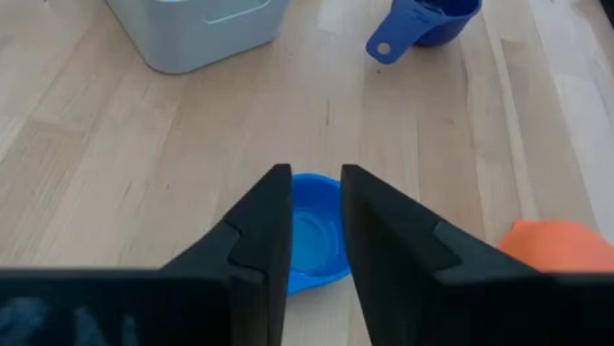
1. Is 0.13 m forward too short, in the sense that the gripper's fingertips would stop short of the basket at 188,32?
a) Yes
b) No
a
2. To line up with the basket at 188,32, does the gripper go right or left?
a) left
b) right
a
